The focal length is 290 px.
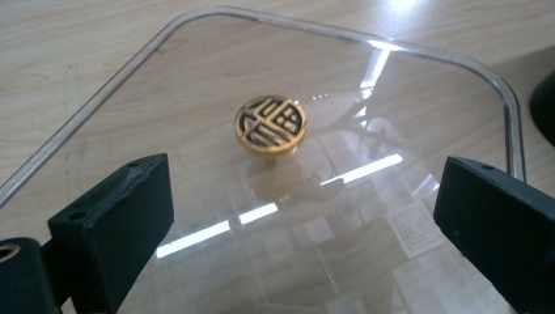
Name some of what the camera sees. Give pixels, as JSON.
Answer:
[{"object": "clear lid", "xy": [407, 131]}]

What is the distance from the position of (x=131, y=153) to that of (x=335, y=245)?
0.402 ft

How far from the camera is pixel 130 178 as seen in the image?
0.070 m

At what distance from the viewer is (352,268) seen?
0.126 metres

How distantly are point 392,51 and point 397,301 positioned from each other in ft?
0.546

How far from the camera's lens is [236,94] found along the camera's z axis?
0.609 ft

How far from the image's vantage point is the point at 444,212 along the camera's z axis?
0.084 metres

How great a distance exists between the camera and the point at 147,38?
0.222 m

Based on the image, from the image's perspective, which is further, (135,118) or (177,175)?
(135,118)

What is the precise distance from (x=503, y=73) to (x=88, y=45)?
0.303 m

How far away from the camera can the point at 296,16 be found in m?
0.234

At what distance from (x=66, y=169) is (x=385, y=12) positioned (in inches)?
10.04

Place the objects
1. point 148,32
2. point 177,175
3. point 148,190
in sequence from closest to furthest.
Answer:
point 148,190 < point 177,175 < point 148,32

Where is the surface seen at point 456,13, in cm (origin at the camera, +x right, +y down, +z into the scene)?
(14.6, -11.8, 23.1)

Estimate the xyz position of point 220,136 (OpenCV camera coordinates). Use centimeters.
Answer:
(-3.4, -1.2, 16.7)

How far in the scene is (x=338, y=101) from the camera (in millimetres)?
181

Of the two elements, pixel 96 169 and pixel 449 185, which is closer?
pixel 449 185

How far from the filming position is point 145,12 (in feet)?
0.797
